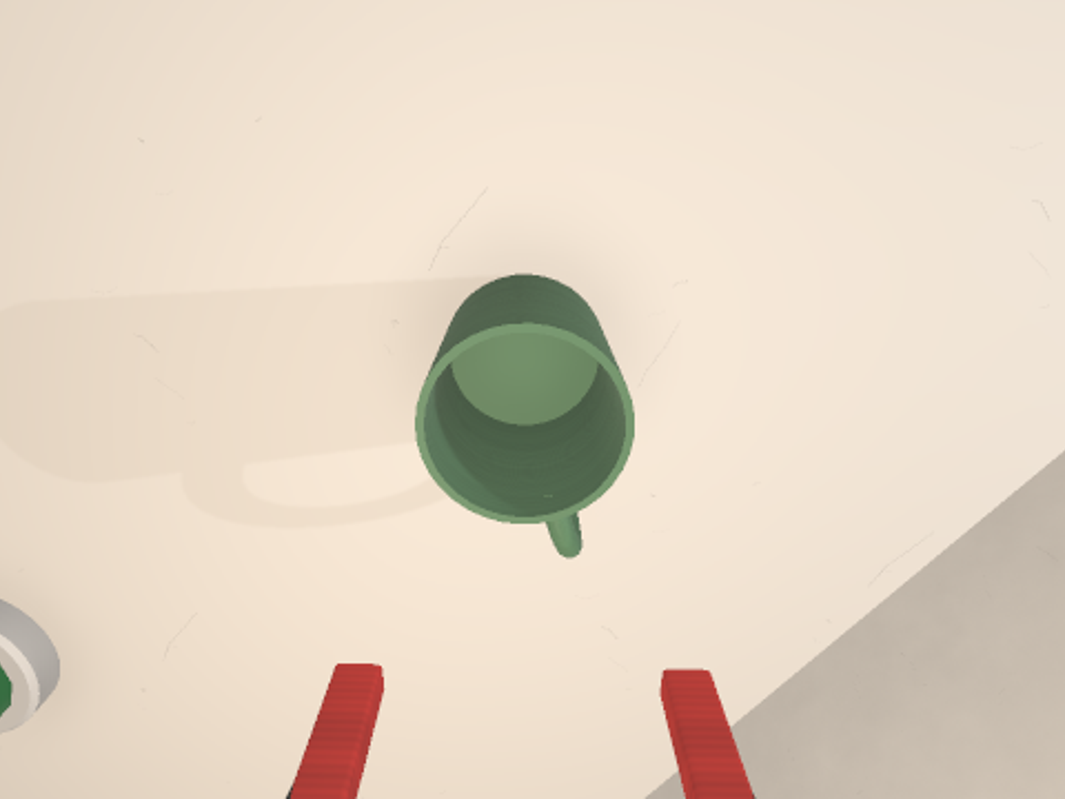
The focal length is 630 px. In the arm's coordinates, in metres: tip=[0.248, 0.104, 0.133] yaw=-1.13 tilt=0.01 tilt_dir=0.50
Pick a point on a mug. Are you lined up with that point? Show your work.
Mug: pixel (526, 407)
Where the gripper would land: (523, 403)
Error right in the picture ≈ 0.002 m
Error up in the picture ≈ -0.002 m
Picture right, in the arm's axes = (cos(yaw), sin(yaw)) = (cos(-1.13), sin(-1.13)) = (0.427, -0.904)
Picture up, in the arm's axes = (-sin(yaw), cos(yaw)) = (0.904, 0.427)
Move = error right * picture right + error up * picture up = 0.002 * (0.427, -0.904) + (-0.002) * (0.904, 0.427) = (-0.001, -0.003) m
New position = tip + move = (0.248, 0.104) + (-0.001, -0.003) = (0.247, 0.101) m
Length of the move = sqrt((-0.001)^2 + (-0.003)^2) = 0.003 m
Lined up (within 0.02 m)? 0.003 < 0.02, so yes
